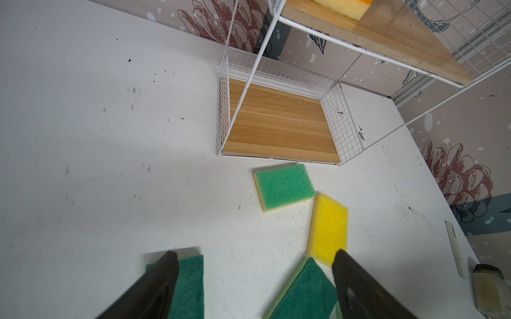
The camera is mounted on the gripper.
If the lighter green sponge @ x=284, y=186 drifted to the right in the image, would it gain clearance from the hidden dark green sponge @ x=187, y=307?
Yes
Suppose a pointer is wrongly resting on the yellow sponge @ x=329, y=224 instead of the hidden dark green sponge @ x=187, y=307. To fix it, should it slide right or left in the picture?
Left
